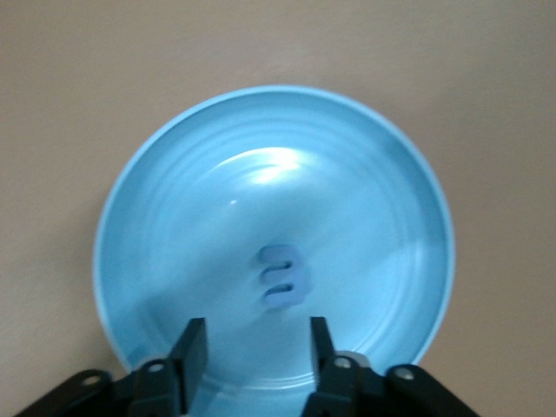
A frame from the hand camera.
In camera terms, does the TCP go up or down to point at the blue plate at pixel [174, 174]? up
Would you say the blue plate at pixel [174, 174] is left or right of the gripper? left
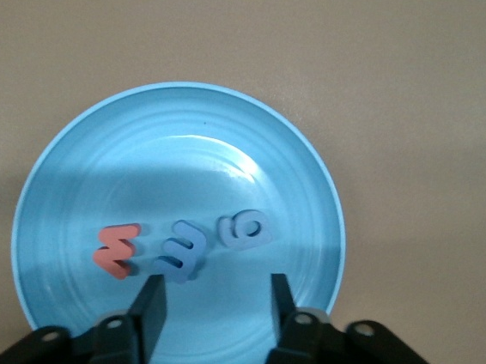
Would you say the red letter at pixel [116, 251] is left or right of the gripper? left
